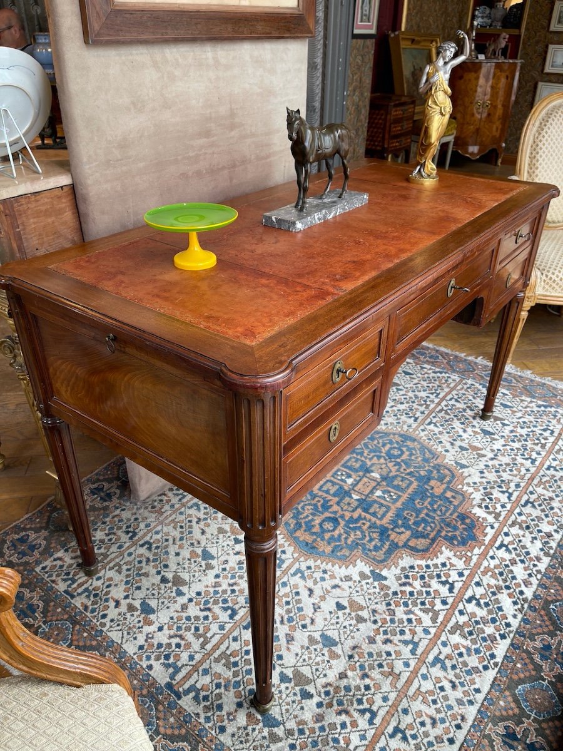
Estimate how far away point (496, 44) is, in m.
5.988
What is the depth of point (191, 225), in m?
1.402
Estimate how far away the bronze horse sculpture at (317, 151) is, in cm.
164.3
